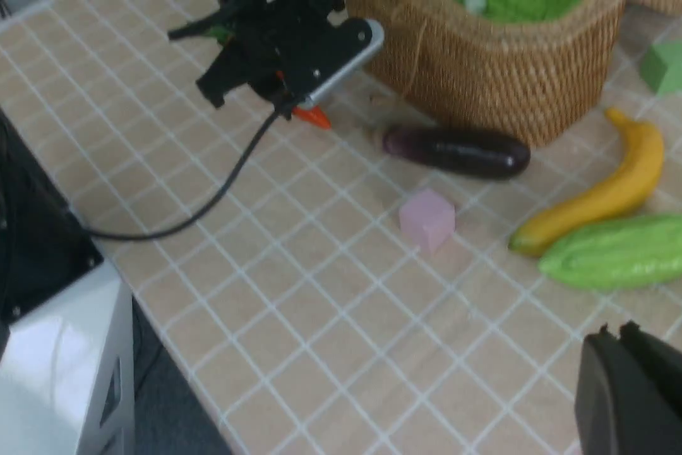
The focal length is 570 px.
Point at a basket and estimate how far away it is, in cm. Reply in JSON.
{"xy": [506, 78], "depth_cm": 47.1}
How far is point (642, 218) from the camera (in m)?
0.46
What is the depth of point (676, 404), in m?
0.09
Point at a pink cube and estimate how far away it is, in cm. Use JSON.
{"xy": [428, 210], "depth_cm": 47.8}
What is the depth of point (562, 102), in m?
0.51
